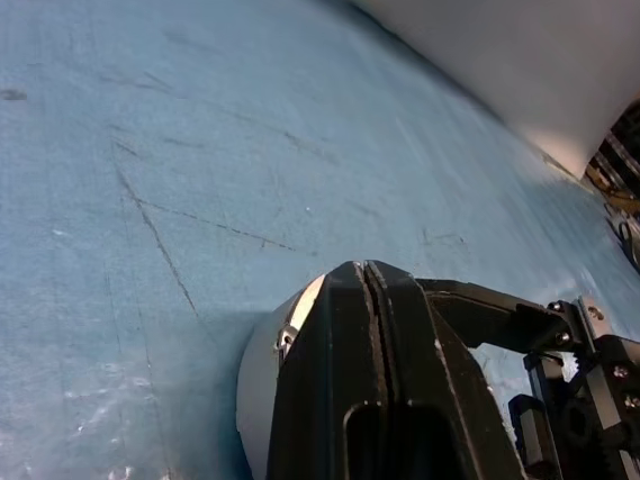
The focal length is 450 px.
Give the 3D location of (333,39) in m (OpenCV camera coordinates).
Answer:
(0.013, -0.190, 0.417)

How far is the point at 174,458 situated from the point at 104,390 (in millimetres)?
27

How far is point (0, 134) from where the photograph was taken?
0.145m

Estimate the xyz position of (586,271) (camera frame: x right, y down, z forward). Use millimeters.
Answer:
(331, 39, 544)

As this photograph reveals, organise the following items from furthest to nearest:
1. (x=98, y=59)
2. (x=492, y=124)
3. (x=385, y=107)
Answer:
(x=492, y=124), (x=385, y=107), (x=98, y=59)

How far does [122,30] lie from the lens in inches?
8.49

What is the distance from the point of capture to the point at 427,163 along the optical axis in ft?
1.276

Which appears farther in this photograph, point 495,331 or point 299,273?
point 299,273

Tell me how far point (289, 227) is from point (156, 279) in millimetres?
77

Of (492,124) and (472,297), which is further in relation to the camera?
(492,124)

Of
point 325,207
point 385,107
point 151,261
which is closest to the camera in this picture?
point 151,261

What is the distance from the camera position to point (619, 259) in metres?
0.736

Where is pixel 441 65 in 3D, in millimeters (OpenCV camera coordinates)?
(174, -251, 630)

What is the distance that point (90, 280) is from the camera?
13.6 centimetres

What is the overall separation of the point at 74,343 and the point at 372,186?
21.1 centimetres

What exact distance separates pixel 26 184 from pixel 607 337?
7.98 inches

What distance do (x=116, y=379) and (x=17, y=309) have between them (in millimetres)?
32

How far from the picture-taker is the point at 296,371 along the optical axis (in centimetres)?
7.0

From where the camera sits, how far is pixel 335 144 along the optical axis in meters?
0.294

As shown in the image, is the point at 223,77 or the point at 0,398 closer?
the point at 0,398

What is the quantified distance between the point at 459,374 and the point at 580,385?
111 mm

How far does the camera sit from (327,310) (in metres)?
0.075

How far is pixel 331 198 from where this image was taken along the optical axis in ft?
0.832
